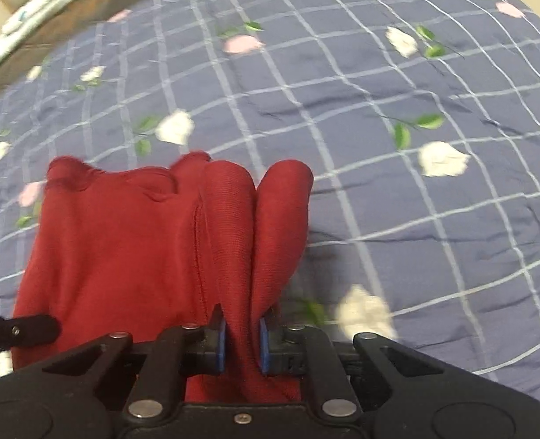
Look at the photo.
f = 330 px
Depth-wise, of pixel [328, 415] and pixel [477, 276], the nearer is pixel [328, 415].
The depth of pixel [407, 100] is 31.7 centimeters.
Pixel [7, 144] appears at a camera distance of 47.9 centimeters.
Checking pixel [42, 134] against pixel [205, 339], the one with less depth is pixel [205, 339].
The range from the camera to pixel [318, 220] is 28.8 centimeters.
